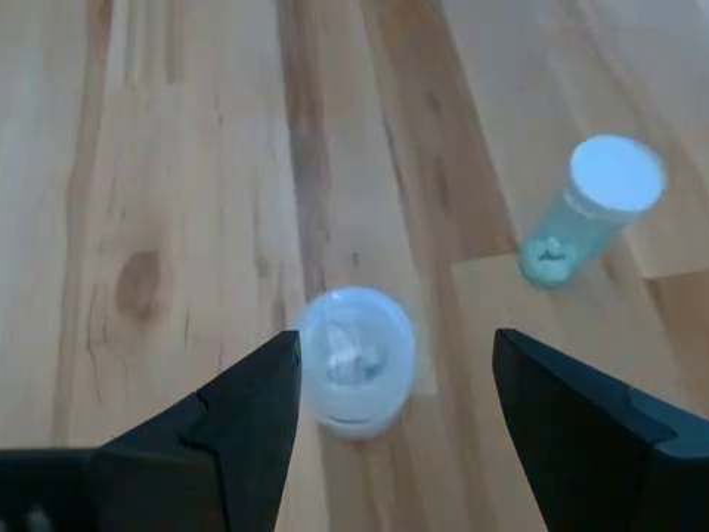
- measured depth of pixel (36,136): 221 mm.
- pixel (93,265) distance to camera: 192 mm.
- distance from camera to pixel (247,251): 193 mm.
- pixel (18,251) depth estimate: 195 mm.
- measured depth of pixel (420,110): 222 mm.
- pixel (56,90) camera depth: 232 mm.
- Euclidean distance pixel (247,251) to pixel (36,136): 121 mm.
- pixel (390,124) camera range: 219 mm.
